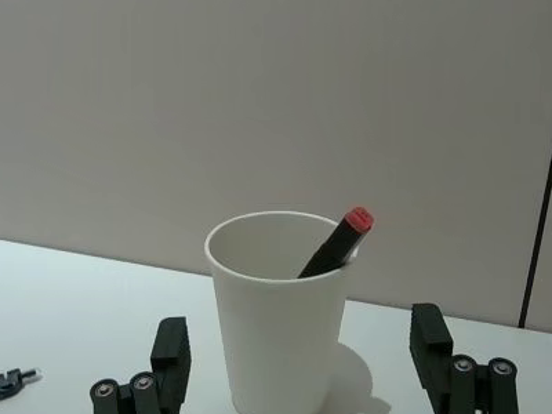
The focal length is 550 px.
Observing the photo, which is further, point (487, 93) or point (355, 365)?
point (355, 365)

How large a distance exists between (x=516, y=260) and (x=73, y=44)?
384mm

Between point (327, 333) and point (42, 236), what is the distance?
349 mm

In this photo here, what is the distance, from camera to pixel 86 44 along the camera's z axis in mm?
434

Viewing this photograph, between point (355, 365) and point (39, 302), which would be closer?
point (355, 365)

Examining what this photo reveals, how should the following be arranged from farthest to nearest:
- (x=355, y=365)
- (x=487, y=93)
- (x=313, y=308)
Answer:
(x=355, y=365), (x=487, y=93), (x=313, y=308)

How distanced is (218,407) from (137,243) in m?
0.198

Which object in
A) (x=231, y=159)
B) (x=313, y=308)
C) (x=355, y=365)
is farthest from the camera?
(x=231, y=159)

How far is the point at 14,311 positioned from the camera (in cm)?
44.4

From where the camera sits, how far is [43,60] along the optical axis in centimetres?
45.3

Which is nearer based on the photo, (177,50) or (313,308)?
(313,308)

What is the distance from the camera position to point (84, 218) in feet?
1.674

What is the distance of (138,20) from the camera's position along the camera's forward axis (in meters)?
0.410

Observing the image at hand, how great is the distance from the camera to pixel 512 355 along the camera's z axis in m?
0.379

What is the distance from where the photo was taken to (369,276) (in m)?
0.440

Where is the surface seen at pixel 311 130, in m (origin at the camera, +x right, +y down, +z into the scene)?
(0.026, -0.057, 0.402)

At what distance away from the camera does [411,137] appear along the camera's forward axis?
380 millimetres

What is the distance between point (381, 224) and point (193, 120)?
0.168m

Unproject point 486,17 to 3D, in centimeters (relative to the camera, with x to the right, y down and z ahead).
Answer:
(13.3, -12.0, 33.1)

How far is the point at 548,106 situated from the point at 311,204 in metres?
0.183

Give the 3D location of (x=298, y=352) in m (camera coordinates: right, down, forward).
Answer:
(0.012, 0.078, 0.297)

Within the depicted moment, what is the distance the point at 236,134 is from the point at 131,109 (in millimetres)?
94

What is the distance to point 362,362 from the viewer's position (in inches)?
15.01
